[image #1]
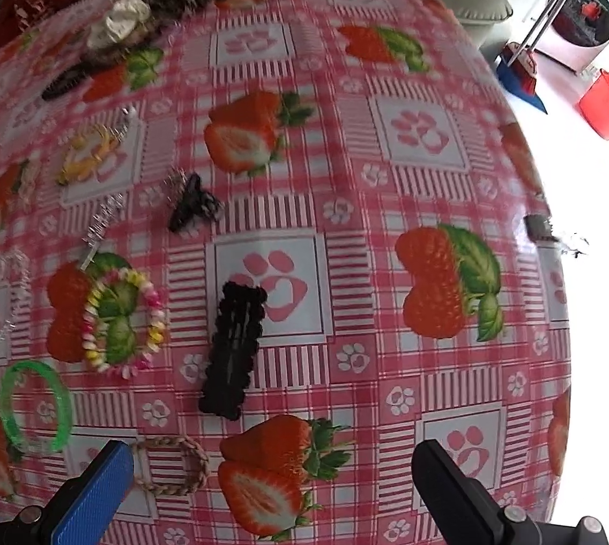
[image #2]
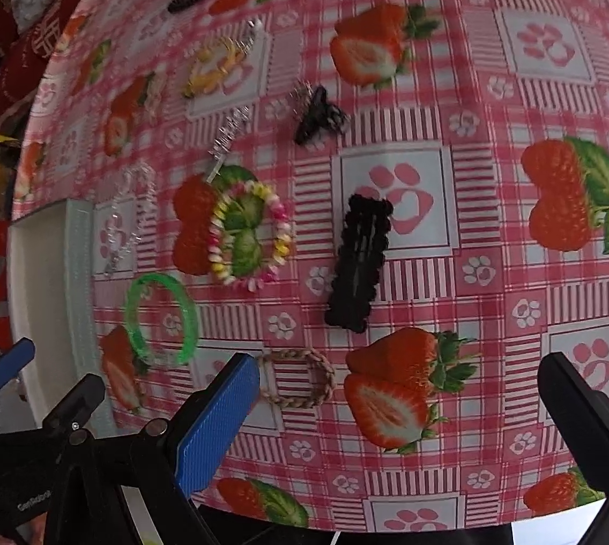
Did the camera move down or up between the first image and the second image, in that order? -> Down
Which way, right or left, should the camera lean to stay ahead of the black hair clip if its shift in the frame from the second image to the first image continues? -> Left
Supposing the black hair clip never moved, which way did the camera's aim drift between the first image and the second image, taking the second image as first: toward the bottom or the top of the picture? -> The top
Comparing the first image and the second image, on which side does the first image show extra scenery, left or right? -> Right
